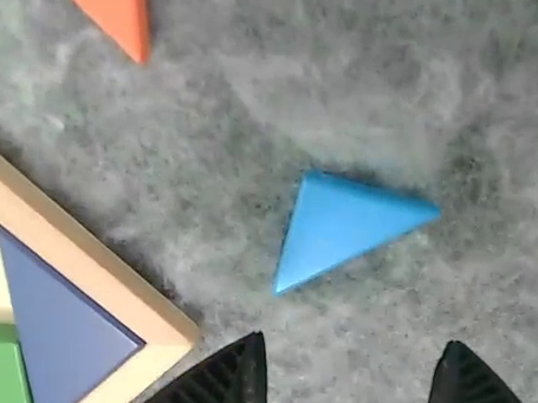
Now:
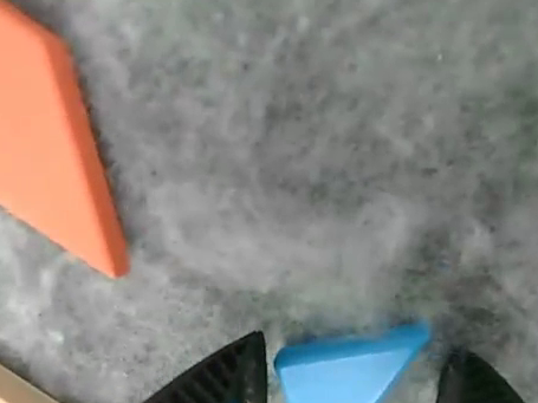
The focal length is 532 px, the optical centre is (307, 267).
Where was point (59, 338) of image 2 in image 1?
[59, 125]
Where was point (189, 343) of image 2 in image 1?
[192, 151]
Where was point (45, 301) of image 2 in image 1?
[55, 80]
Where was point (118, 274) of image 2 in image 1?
[142, 64]
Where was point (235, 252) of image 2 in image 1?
[256, 65]
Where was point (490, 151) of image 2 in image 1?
[506, 9]
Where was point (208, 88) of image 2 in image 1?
out of view
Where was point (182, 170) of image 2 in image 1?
out of view
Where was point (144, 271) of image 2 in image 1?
[162, 67]
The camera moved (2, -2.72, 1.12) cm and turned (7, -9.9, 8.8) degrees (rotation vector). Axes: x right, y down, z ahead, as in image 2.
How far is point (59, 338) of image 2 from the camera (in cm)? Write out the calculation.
Match in image 1: (59, 125)
Lens distortion: small
Without the rotation = (59, 125) rotated by (-7, 9.9, -8.8) degrees = (155, 229)
Shift in y = 229 - 338 = -109 px
Pixels from centre = 229 - 267 = -38 px
Depth = (focal length * move down - pixels from centre * move ahead) / shift = (532 * (-2.72) - (-38) * 1.12) / (-109) = (-1447.04 - (-42.56)) / (-109) = -1404.48 / (-109) = 12.9 cm
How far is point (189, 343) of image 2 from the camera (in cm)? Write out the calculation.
Match in image 1: (192, 151)
Lens distortion: small
Without the rotation = (192, 151) rotated by (-7, 9.9, -8.8) degrees = (276, 231)
Shift in y = 231 - 343 = -112 px
Pixels from centre = 231 - 267 = -36 px
Depth = (focal length * move down - pixels from centre * move ahead) / shift = (532 * (-2.72) - (-36) * 1.12) / (-112) = (-1447.04 - (-40.32)) / (-112) = -1406.72 / (-112) = 12.6 cm
